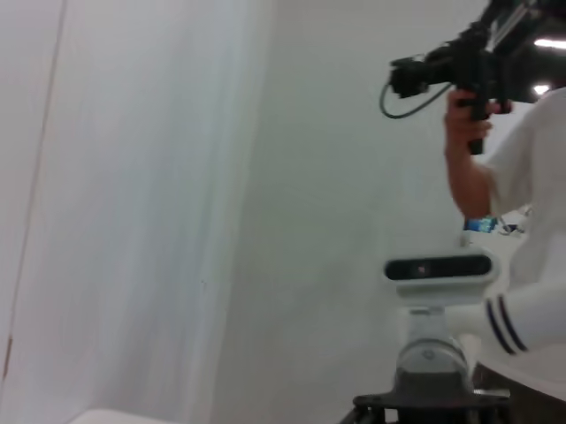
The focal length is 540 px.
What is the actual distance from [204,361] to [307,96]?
2.680ft

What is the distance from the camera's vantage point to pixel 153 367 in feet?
3.401

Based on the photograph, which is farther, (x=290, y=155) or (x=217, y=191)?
(x=290, y=155)

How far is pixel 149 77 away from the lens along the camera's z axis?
76.7 cm

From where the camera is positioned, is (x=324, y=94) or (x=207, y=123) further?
(x=324, y=94)

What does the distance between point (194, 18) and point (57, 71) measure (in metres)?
0.398

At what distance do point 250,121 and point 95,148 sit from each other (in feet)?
2.756

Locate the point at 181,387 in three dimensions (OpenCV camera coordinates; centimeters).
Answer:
(-22.2, 40.3, 125.9)

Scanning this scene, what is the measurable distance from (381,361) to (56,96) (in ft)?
4.299

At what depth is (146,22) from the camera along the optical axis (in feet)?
2.382

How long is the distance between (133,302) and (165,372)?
314mm

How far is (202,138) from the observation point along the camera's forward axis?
106.4 centimetres

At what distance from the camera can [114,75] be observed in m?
0.669

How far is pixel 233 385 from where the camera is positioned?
5.330 feet

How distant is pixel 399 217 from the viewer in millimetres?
1612

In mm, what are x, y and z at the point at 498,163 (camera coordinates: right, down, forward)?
(396, -91, 974)

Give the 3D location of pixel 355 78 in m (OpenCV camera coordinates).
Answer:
(0.230, -0.406, 1.604)

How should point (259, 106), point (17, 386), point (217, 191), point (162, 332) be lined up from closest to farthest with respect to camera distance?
point (17, 386) → point (162, 332) → point (217, 191) → point (259, 106)

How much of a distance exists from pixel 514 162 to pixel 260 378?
3.281 ft

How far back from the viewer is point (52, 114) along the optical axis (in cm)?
55.8

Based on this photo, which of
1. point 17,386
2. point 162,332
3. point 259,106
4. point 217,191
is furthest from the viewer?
point 259,106

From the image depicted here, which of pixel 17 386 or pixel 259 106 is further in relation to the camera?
pixel 259 106

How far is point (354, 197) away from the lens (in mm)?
1615
